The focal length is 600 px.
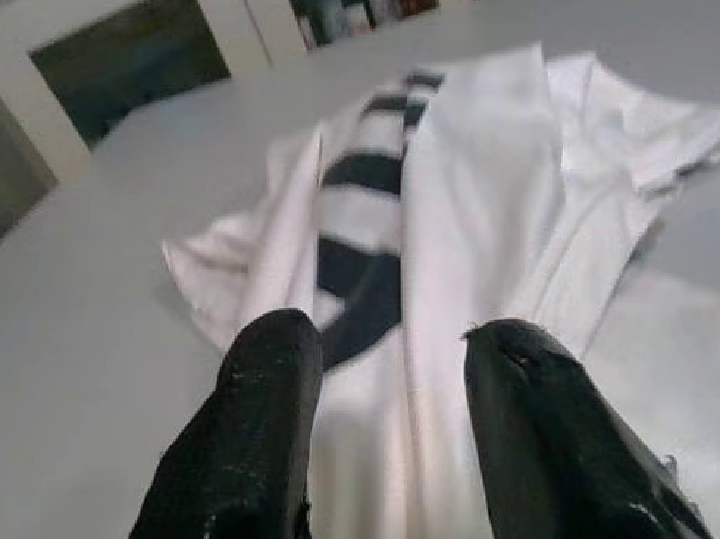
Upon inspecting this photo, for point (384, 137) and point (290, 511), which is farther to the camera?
point (384, 137)

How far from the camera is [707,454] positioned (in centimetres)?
15.4

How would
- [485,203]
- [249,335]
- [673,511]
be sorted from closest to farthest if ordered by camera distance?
[673,511] → [249,335] → [485,203]

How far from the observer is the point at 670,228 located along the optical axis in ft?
0.788

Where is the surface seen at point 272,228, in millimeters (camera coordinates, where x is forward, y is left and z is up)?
(266, 39, 18)

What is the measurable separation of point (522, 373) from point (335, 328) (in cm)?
12.1

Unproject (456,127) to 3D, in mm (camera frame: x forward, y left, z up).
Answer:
(251, -40, 59)

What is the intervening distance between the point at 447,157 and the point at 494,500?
0.548 ft

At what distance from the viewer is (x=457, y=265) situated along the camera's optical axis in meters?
0.191

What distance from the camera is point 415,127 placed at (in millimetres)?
259

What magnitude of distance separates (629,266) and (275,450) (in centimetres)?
20.0

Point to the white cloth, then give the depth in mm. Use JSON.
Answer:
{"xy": [484, 194], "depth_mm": 212}

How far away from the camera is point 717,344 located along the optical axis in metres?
0.183

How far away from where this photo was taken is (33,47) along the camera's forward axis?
0.834 m

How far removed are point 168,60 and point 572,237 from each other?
854 millimetres

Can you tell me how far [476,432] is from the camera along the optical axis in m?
0.095

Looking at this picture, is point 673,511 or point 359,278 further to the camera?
point 359,278

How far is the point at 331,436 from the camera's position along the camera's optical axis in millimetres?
157
